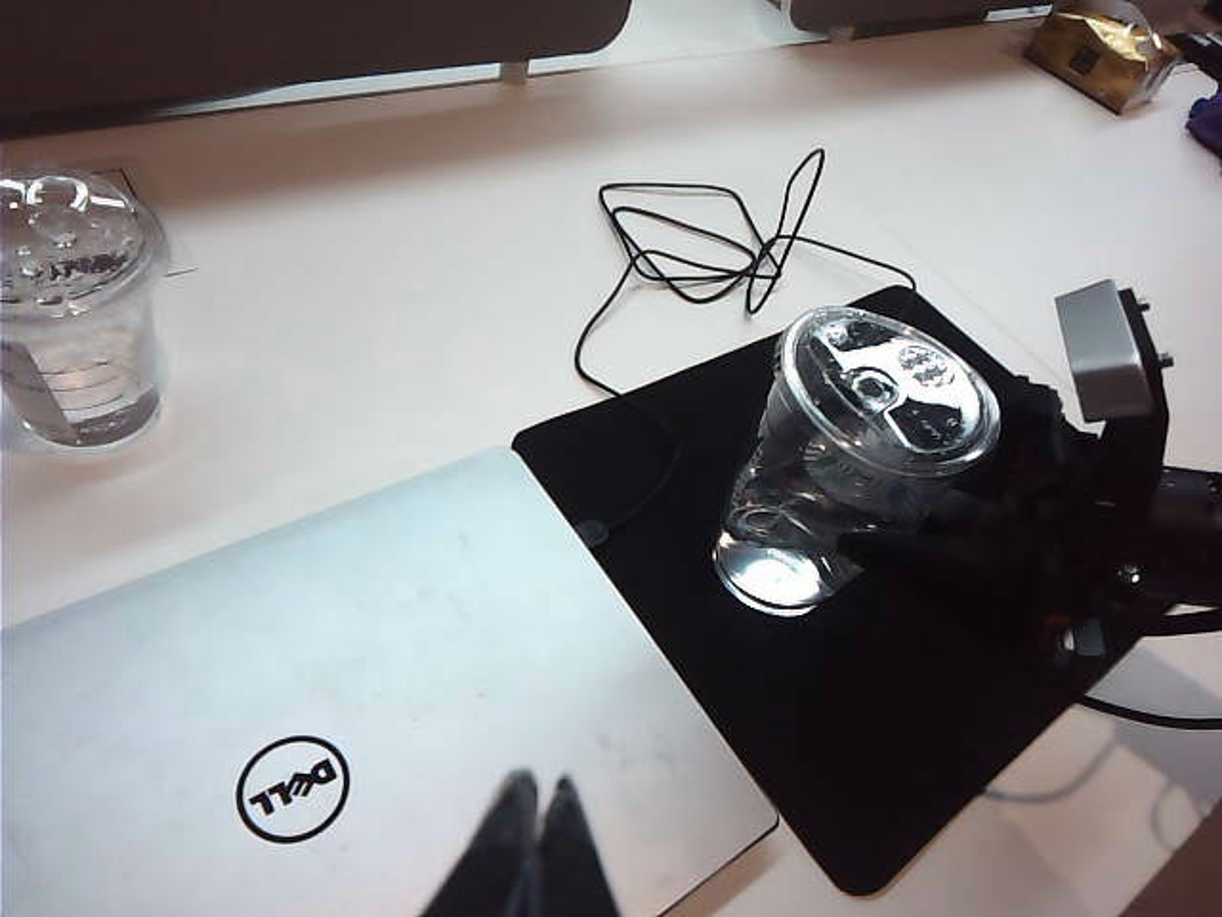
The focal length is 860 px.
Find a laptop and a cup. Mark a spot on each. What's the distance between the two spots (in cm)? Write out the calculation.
Laptop: at (281, 725), depth ≈ 34.8 cm
Cup: at (875, 415), depth ≈ 34.3 cm
Offset in the image plane ≈ 26.6 cm
Depth offset = 34.8 - 34.3 = 0.5 cm
Straight-line distance = √(offset in the image plane² + depth offset²) = √(26.6² + 0.5²) = 26.6 cm
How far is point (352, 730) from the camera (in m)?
0.352
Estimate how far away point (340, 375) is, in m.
0.495
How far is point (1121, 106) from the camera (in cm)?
97.7
